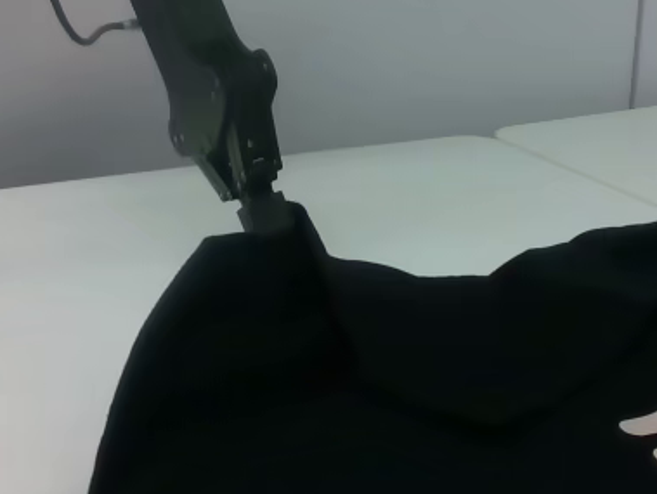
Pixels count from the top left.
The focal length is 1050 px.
Depth reading at the spot at (545, 364)? Answer in a sentence.
From the lens, the spot at (545, 364) is about 0.46 m away.

Looking at this photo, what's the depth of the spot at (621, 243)? Tell me briefly.
The spot at (621, 243) is at a depth of 0.58 m.

Camera-to-spot at (460, 6) range? Answer in a sentence.
The distance from the camera to the spot at (460, 6) comes out to 0.91 m.

How much distance separates the camera from the spot at (44, 396)? Answer in a sentence.
Judging by eye, the spot at (44, 396) is 0.46 m from the camera.

Is the spot at (141, 75) in excess of 0.4 m from the lens?
yes

